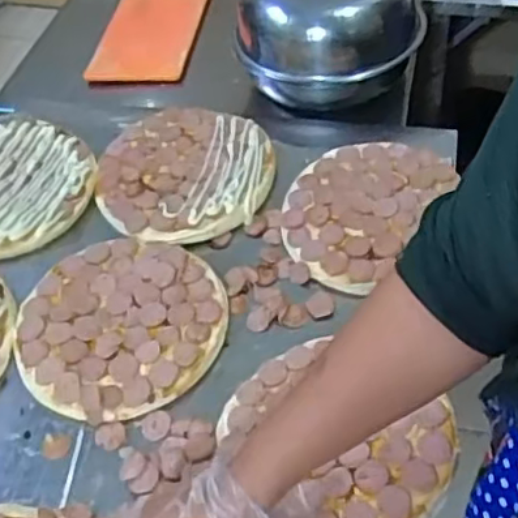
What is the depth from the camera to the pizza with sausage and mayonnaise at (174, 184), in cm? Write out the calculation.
Edge pixels: (97, 175), (275, 175)
Physical span across the line of sight: about 20.5 cm
Apparent span = 275 - 97 = 178 px
Focal length: about 750 px
Depth = focal length * physical span / apparent span = 750 * 20.5 / 178 = 86.4 cm
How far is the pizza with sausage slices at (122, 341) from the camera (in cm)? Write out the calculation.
Edge pixels: (15, 330), (228, 329)
Physical span across the line of sight: about 20.6 cm
Apparent span = sqrt((228 - 15)^2 + (330 - 329)^2) = 213 px
Depth = focal length * physical span / apparent span = 750 * 20.6 / 213 = 72.5 cm
